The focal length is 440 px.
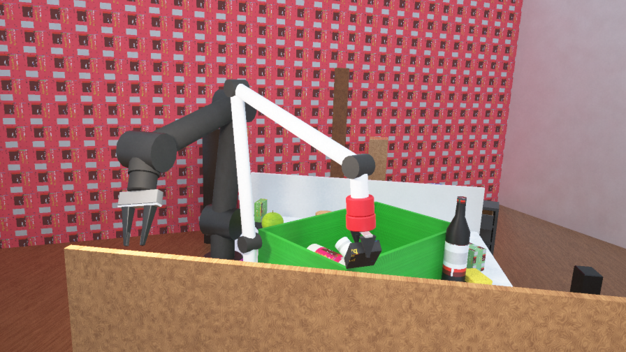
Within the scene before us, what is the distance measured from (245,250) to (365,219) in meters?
0.49

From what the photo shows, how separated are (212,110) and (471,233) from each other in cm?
130.0

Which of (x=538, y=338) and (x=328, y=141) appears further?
(x=328, y=141)

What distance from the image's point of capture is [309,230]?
1.60 metres

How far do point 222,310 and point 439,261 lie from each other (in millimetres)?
881

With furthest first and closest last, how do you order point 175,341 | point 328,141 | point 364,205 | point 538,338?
1. point 328,141
2. point 364,205
3. point 175,341
4. point 538,338

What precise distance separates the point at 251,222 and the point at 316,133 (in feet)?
1.34

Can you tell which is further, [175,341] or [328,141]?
[328,141]

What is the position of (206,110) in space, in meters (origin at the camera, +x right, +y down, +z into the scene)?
(-0.335, -0.208, 1.391)

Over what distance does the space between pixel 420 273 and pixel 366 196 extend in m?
0.56

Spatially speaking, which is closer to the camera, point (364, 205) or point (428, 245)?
point (364, 205)

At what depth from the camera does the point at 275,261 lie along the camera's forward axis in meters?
1.40

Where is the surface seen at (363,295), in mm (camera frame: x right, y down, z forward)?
(91, 215, 797)

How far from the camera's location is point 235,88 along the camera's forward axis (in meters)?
1.28

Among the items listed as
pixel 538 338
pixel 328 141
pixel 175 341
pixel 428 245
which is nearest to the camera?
pixel 538 338

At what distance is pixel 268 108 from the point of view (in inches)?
46.53

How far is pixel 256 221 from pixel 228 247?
0.22m

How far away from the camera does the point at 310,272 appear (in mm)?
804

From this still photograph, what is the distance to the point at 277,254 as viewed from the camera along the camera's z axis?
4.559 feet

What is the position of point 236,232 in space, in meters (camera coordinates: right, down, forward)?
(-0.263, 0.193, 1.519)

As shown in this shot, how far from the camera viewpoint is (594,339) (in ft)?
2.46

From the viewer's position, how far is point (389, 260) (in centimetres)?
129.3

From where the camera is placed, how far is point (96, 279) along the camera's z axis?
2.869 ft
